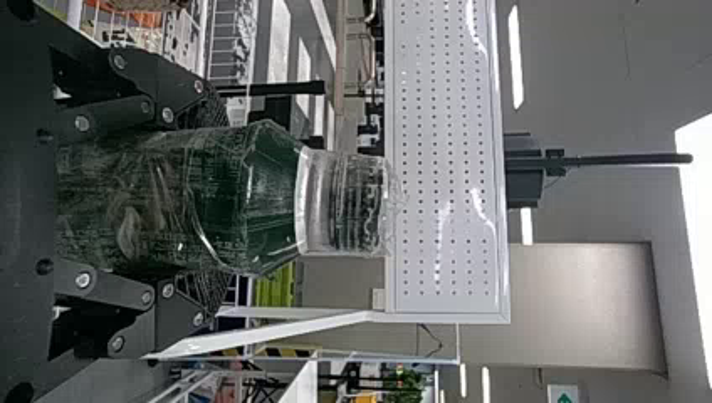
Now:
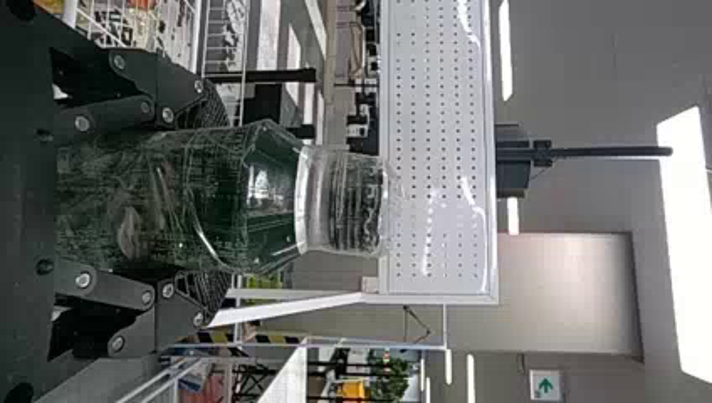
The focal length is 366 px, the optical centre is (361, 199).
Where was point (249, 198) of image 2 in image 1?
moved
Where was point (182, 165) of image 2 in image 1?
moved
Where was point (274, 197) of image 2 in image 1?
moved
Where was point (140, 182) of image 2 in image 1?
moved
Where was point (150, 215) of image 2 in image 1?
moved
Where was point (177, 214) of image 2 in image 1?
moved
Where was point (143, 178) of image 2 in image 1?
moved
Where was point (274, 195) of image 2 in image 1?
moved
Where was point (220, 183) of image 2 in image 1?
moved
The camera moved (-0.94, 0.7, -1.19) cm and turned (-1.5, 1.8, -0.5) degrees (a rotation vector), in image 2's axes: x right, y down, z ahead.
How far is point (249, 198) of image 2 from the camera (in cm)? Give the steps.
Match in image 1: it moved, so can't triangulate
Estimated depth ≈ 11.4 cm
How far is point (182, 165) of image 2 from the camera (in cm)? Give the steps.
Match in image 1: it moved, so can't triangulate
Estimated depth ≈ 12.0 cm
